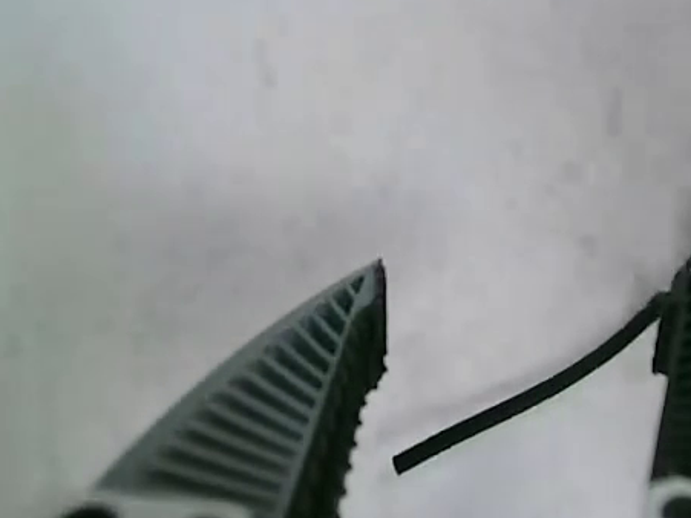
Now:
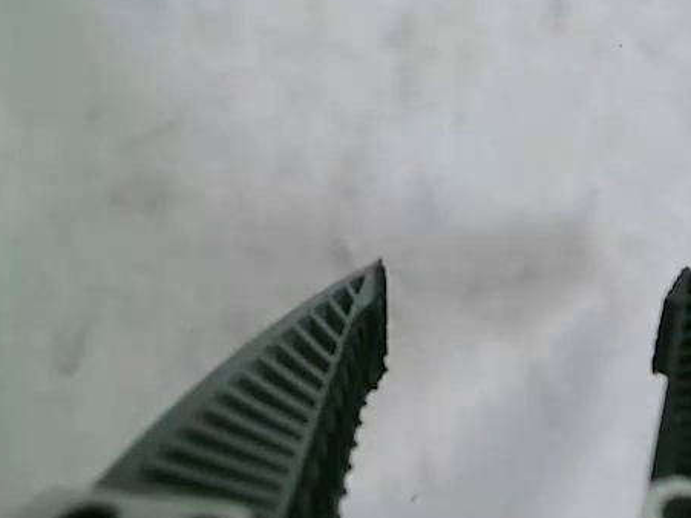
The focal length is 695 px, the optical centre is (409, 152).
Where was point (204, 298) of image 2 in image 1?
hidden
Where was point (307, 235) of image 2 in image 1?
hidden
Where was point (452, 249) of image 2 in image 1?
hidden
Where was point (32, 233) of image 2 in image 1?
[89, 394]
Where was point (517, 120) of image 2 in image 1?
[388, 248]
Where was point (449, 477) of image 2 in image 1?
[404, 497]
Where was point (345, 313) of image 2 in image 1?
on the gripper
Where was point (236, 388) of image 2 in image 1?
on the gripper
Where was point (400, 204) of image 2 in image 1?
hidden
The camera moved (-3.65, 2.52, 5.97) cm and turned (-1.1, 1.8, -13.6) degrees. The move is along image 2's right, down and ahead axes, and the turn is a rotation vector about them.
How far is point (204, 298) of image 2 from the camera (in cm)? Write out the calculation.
Match in image 1: hidden, so can't triangulate
Estimated depth ≈ 13.7 cm
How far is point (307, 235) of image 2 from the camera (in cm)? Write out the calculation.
Match in image 1: hidden, so can't triangulate
Estimated depth ≈ 13.3 cm
